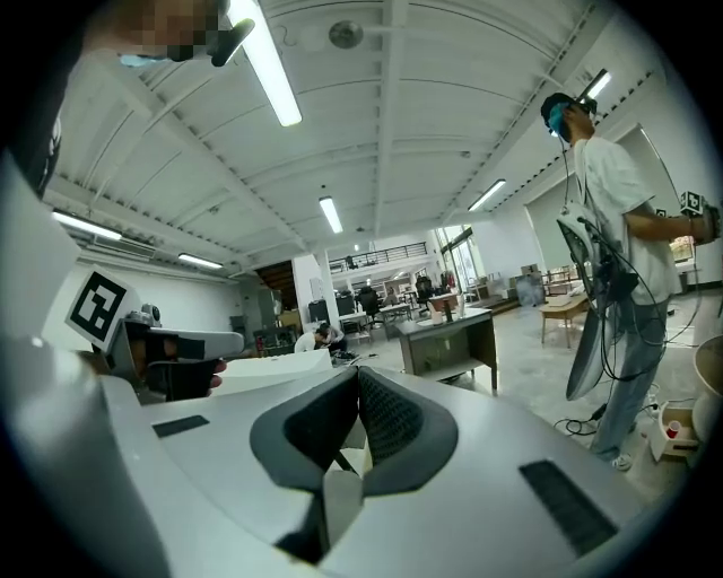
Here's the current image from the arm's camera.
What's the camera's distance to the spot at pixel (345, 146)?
Roughly 5.4 feet.
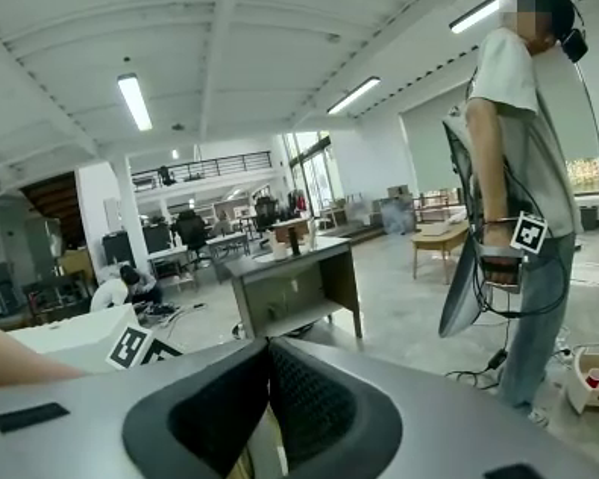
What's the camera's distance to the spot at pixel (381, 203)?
Roughly 15.0 feet.
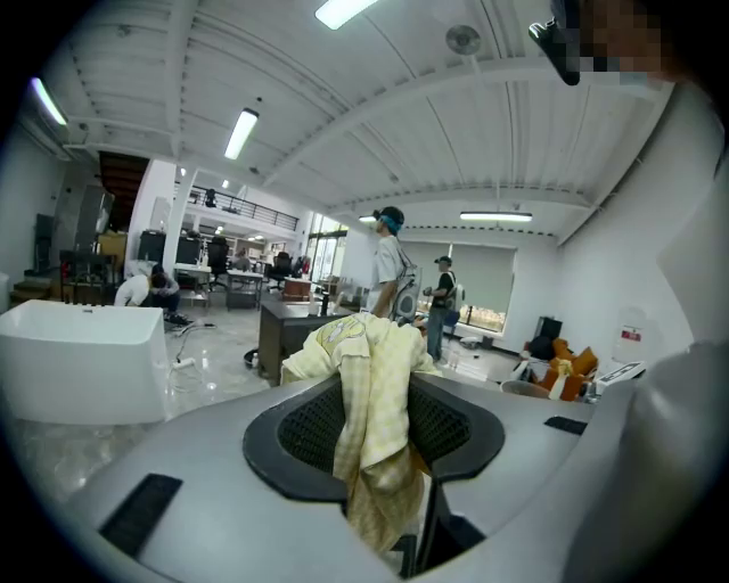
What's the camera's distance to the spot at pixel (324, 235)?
Roughly 15.6 feet.
